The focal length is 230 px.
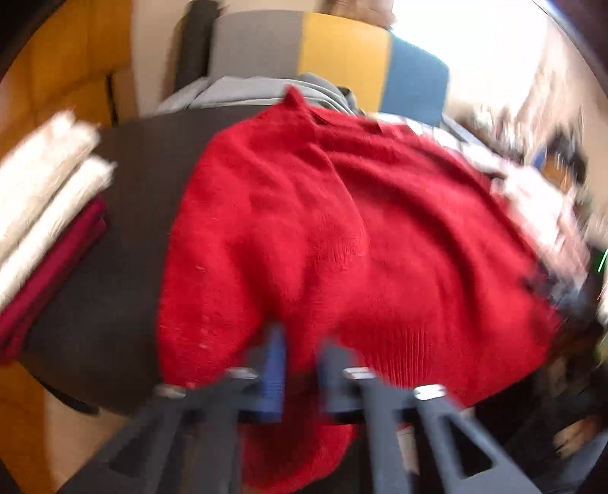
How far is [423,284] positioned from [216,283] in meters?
0.138

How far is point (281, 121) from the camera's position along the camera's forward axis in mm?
255

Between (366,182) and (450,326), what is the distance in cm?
15.2

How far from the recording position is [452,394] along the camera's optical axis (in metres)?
0.113

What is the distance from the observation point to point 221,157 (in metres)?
0.201

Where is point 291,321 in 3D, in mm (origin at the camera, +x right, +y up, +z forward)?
(-5, -31, 120)

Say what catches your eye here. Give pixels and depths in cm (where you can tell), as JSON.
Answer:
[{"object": "chair", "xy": [341, 60]}, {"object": "red sweater", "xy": [341, 235], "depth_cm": 15.4}, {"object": "dark table", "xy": [133, 228], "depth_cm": 16.9}]

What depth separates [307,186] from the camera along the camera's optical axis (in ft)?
0.621

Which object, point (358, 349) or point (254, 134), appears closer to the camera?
point (358, 349)

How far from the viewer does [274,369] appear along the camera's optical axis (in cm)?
8.3

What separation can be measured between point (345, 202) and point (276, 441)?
0.172 meters

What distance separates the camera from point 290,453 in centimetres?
8.8

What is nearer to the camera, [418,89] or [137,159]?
[137,159]

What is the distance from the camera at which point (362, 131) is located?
27.9 centimetres

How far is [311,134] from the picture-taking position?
0.811 ft

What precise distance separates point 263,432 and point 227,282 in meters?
0.087

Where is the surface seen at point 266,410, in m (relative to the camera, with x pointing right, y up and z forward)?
(-0.011, -0.047, 0.063)

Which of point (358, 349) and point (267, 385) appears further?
point (358, 349)
